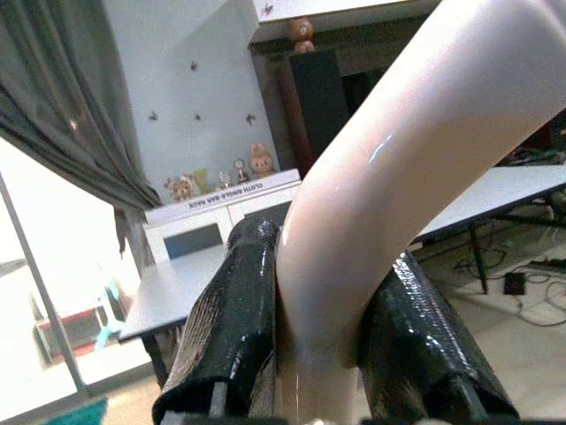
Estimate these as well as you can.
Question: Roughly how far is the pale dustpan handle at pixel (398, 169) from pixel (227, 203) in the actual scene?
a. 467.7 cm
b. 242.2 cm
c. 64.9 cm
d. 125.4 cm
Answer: d

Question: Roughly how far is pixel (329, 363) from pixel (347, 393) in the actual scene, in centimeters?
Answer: 1.4 cm

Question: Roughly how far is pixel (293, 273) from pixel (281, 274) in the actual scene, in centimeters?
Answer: 0.3 cm

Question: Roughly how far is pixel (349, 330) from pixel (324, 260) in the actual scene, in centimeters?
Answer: 1.7 cm

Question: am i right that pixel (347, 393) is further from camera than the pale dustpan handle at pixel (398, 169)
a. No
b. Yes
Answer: b

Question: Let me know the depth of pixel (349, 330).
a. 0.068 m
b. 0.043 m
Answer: a

